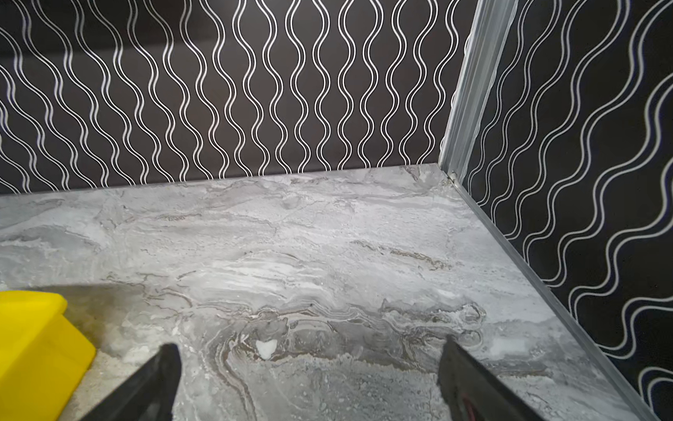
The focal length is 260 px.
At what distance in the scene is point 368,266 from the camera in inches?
12.96

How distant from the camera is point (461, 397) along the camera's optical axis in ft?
0.288

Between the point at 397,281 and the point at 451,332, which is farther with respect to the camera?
the point at 397,281

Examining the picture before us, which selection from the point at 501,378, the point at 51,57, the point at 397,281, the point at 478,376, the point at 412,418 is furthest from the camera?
the point at 51,57

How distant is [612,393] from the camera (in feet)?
0.773

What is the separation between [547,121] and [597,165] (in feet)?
0.269

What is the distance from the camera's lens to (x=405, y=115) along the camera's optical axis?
499 millimetres

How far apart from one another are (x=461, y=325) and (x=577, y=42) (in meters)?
0.310

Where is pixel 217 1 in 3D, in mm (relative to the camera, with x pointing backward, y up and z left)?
(-371, 292, 178)

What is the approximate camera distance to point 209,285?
30.3 centimetres

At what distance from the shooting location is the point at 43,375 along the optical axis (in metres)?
0.185

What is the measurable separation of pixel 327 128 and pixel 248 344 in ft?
1.211

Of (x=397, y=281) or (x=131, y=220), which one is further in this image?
(x=131, y=220)

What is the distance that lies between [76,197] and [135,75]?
0.789 ft

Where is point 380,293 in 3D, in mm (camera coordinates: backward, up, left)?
(-300, -87, -47)

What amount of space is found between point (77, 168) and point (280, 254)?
19.14 inches

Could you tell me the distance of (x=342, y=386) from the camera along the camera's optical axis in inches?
9.02

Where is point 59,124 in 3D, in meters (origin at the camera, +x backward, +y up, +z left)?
(-0.430, 0.148, 0.511)

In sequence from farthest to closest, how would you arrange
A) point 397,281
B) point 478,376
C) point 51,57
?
point 51,57 → point 397,281 → point 478,376

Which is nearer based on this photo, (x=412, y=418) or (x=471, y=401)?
(x=471, y=401)

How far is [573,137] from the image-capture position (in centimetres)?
32.1

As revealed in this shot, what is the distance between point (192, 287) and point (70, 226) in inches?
10.67

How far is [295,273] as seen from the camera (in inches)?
12.54
